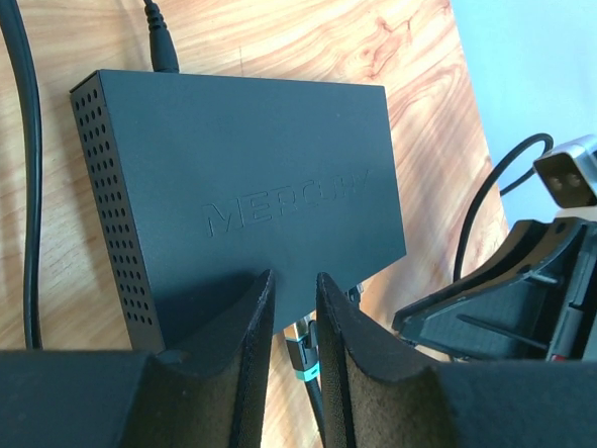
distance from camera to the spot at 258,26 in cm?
18.8

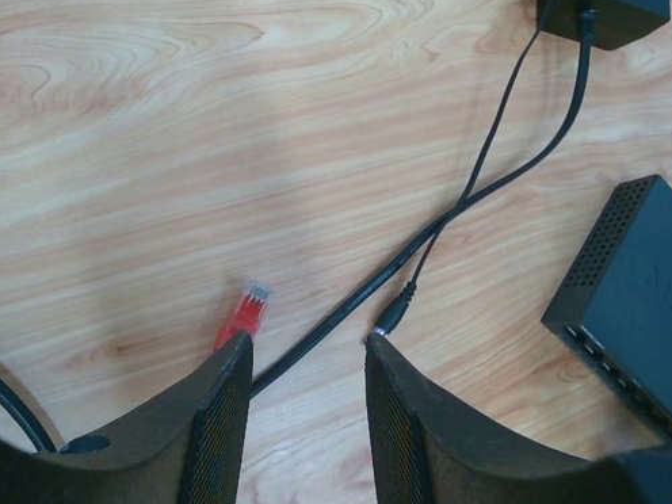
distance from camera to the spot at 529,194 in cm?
28.3

